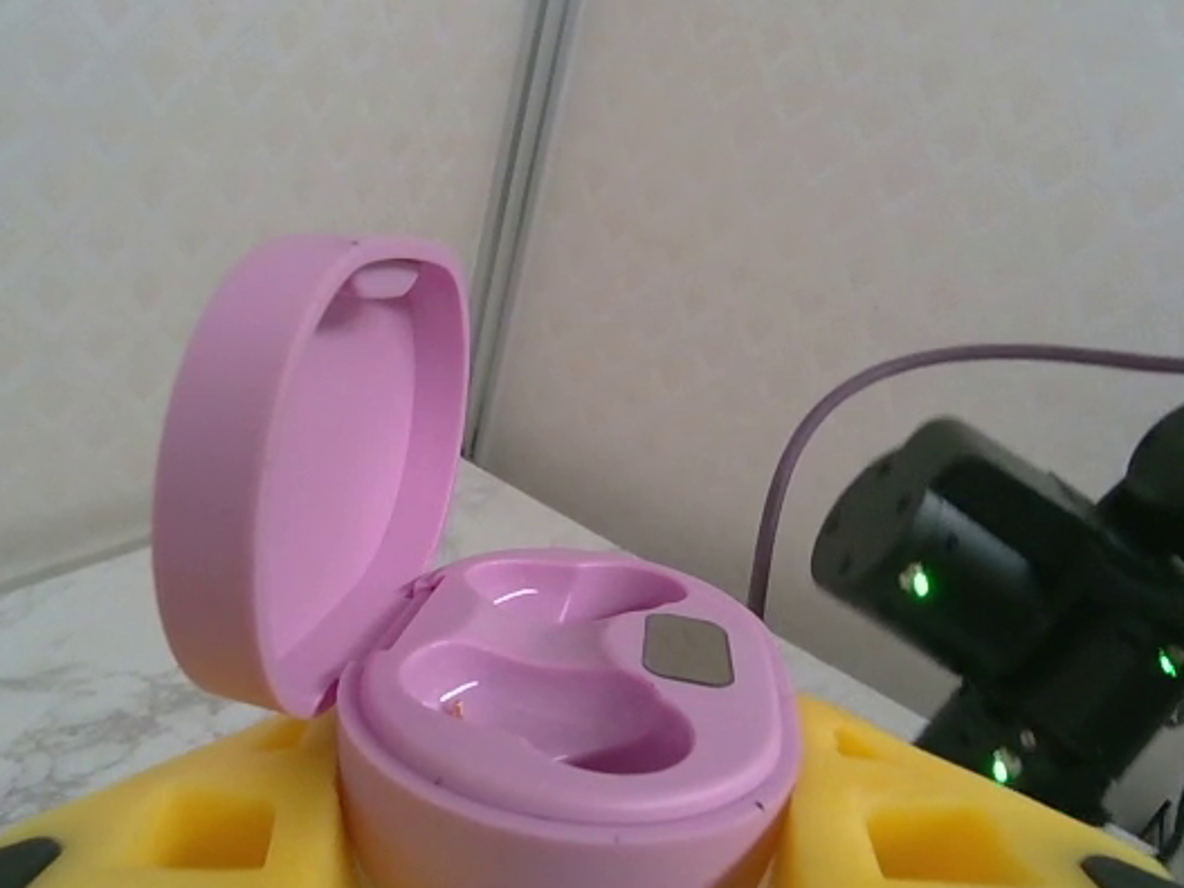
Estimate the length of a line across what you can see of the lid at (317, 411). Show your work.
True size ≈ 3.9 cm
Opposite edges: (259, 703), (352, 238)
Size in the image = √((352 − 259)² + (703 − 238)²) = 474 px
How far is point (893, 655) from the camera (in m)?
0.775
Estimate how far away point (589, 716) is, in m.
0.077
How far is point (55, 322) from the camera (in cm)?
55.8
